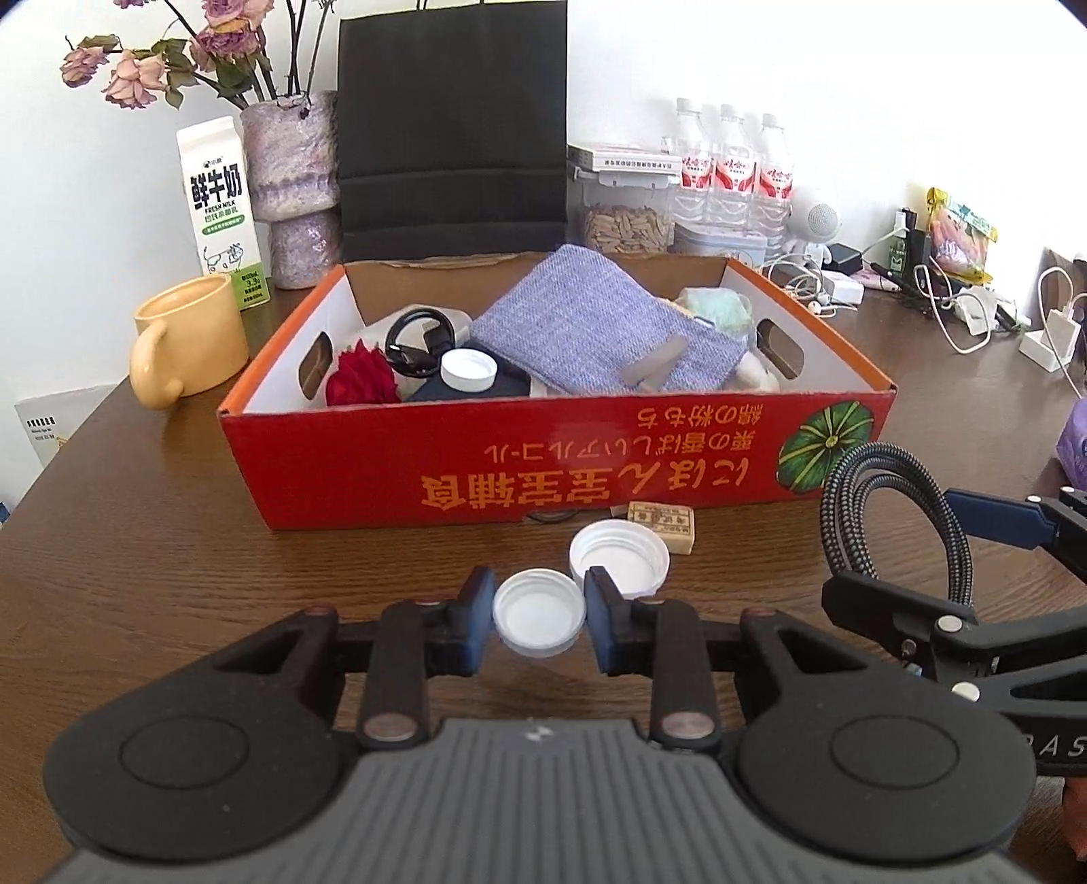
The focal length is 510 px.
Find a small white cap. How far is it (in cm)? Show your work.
Position in the image: (636, 557)
Opposite edges: (570, 547), (668, 568)
Apparent size = sqrt((668 - 570)^2 + (568 - 547)^2) = 100 px
Actual size ≈ 4.2 cm
Distance = focal length * actual size / apparent size = 510 * 4.2 / 100 = 21.4 cm
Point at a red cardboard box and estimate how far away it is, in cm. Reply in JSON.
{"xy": [314, 464], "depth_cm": 20.7}
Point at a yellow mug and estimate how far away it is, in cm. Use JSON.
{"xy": [190, 345], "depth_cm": 32.6}
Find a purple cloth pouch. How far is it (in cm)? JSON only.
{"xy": [575, 320], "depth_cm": 28.1}
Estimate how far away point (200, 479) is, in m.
0.266
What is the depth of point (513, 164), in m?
0.484
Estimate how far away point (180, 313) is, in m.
0.308
